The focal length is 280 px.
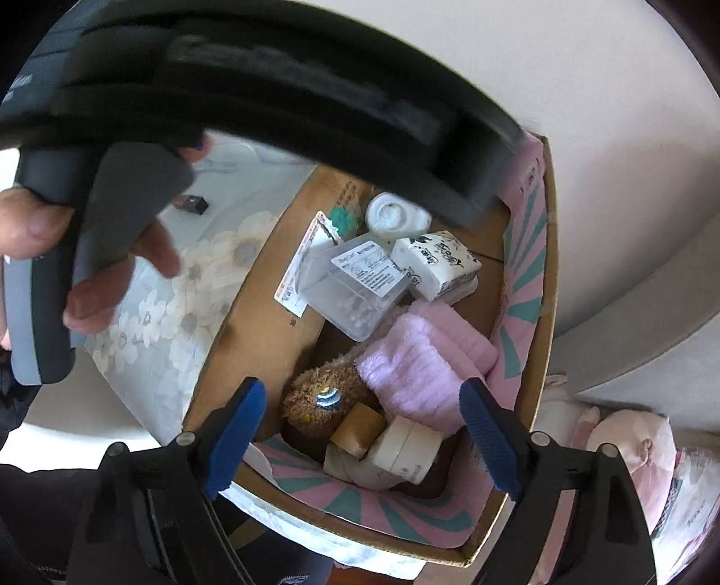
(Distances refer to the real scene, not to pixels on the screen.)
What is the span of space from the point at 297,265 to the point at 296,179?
0.17 m

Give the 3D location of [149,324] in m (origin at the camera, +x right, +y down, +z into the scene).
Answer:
(-0.271, 0.028, 0.278)

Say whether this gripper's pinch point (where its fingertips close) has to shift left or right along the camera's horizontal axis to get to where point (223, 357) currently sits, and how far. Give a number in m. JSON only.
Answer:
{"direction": "left", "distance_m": 0.084}

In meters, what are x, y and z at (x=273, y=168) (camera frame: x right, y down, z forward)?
(-0.117, -0.181, 0.329)

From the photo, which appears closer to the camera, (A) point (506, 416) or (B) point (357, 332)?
(A) point (506, 416)

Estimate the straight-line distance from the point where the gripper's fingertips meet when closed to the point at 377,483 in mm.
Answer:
93

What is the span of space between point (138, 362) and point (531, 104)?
20.46 inches

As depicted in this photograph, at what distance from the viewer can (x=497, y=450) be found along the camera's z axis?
0.239 ft

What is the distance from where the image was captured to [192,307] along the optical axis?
0.897ft

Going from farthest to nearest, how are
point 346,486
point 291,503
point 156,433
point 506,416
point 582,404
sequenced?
point 582,404 → point 156,433 → point 346,486 → point 291,503 → point 506,416

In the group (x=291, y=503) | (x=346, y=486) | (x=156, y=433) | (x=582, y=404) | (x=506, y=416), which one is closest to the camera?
(x=506, y=416)

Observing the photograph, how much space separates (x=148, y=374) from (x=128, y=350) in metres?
0.06

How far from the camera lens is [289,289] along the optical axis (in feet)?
0.66

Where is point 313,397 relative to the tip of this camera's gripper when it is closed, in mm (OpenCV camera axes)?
(-32, 28, 47)

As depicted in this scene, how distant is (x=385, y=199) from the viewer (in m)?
0.24

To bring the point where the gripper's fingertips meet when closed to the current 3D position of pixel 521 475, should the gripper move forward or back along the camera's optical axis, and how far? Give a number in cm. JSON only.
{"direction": "back", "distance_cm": 7.3}

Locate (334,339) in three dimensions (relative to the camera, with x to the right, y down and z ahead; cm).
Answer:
(-2.2, 3.3, 24.0)

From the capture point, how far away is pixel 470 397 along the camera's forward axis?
100 millimetres

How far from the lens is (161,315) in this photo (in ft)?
0.91

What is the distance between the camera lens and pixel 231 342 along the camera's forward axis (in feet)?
0.51

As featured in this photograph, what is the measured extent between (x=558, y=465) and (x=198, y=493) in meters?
0.10

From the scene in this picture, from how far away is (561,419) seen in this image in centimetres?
31.5

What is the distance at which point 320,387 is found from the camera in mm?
178

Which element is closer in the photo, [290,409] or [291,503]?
[291,503]

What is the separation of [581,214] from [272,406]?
15.53 inches

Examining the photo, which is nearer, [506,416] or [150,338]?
[506,416]

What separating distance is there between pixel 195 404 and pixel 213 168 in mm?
366
